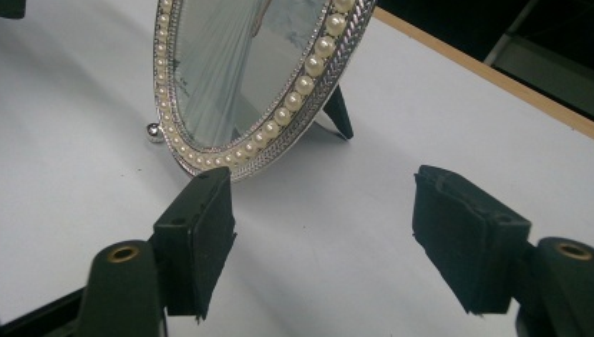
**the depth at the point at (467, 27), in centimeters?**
153.2 centimeters

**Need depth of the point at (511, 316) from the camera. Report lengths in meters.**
0.169 meters

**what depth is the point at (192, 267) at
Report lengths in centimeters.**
6.9 centimeters

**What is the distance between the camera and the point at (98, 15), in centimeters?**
27.3 centimeters

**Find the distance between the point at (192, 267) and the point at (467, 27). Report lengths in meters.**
1.846 meters

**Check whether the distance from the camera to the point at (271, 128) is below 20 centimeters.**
yes

